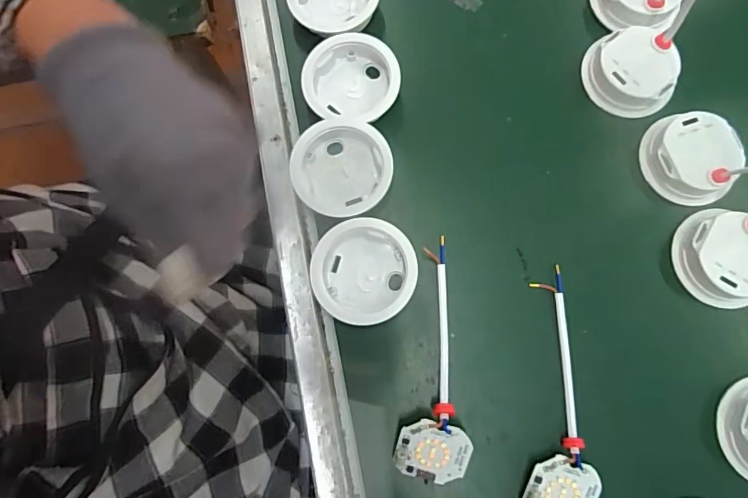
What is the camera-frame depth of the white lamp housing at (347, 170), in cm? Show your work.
Edges: (289, 170), (393, 170)
Physical span parallel to the image plane ≈ 7.7 cm
Span in the image = 393 - 289 = 104 px
Focal length ≈ 470 px
Distance from the camera = focal length · physical span / span in the image = 470 · 7.7 / 104 = 34.8 cm
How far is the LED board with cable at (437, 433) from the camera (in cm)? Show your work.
Edges: (443, 238), (405, 476)
Physical span parallel to the image plane ≈ 16.7 cm
Span in the image = √((443 - 405)² + (476 - 238)²) = 241 px
Distance from the camera = focal length · physical span / span in the image = 470 · 16.7 / 241 = 32.6 cm
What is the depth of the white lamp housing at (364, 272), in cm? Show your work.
Edges: (364, 217), (364, 327)
Physical span parallel to the image plane ≈ 7.8 cm
Span in the image = 327 - 217 = 110 px
Distance from the camera = focal length · physical span / span in the image = 470 · 7.8 / 110 = 33.3 cm
